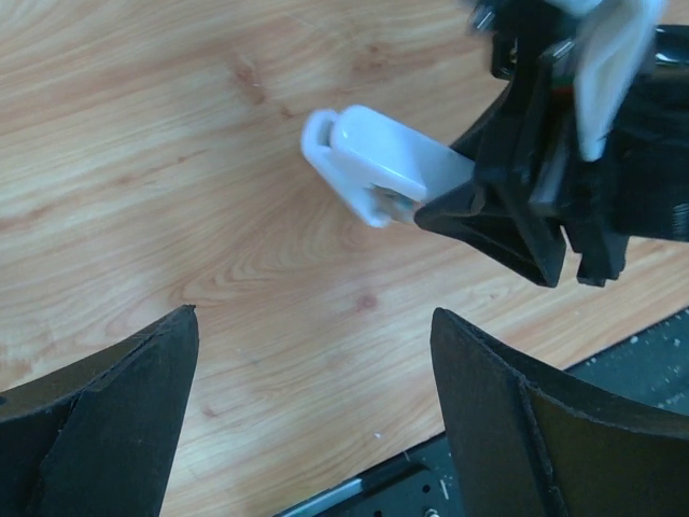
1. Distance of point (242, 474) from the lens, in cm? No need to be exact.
31 cm
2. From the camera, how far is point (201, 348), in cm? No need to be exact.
30 cm
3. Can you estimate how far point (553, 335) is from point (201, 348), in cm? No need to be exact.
27 cm
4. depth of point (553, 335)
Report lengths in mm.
378 mm
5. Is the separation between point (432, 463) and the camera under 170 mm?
no
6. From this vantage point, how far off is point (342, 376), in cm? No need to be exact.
33 cm
